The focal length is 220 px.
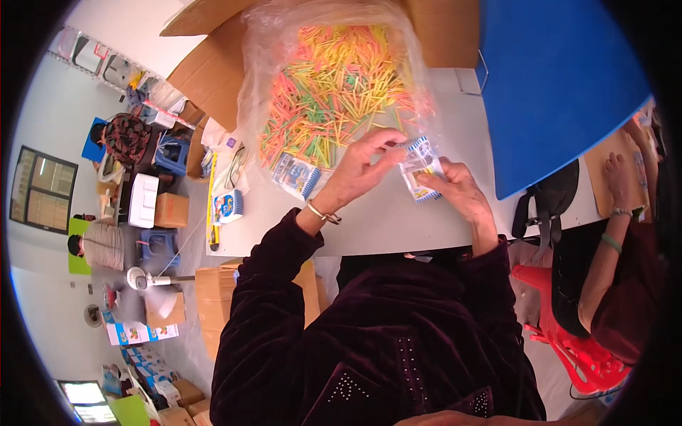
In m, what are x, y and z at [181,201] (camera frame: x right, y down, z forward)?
(-1.410, -0.094, 1.560)

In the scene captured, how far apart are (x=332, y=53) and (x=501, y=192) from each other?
0.491m

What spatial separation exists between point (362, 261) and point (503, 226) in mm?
356

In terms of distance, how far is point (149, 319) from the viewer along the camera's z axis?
3.873 feet

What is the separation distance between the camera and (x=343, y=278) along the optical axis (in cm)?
55.7

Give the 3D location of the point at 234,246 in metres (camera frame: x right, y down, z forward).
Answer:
(-0.272, 0.090, 0.510)

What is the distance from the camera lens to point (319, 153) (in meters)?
0.446

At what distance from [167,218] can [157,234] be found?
26.6 centimetres

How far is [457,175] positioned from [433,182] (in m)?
0.039

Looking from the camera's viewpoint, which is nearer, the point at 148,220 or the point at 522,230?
the point at 522,230

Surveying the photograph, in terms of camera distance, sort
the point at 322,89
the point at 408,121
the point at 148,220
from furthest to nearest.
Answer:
1. the point at 148,220
2. the point at 322,89
3. the point at 408,121

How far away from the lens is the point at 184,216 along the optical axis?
160.5cm

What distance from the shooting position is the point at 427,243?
0.420 meters

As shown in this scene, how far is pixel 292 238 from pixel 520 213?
397 millimetres

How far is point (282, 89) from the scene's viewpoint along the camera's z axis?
0.457m

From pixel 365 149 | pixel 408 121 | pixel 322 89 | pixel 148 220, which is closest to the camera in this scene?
pixel 365 149

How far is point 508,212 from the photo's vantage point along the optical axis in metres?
0.310

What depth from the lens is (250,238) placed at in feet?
1.623

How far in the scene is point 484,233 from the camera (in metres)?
0.273

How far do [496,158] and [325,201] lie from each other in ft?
1.039

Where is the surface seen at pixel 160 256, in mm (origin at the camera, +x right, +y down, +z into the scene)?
(-1544, 385, 1375)

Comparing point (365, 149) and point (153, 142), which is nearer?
point (365, 149)

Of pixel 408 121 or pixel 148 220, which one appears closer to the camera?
pixel 408 121
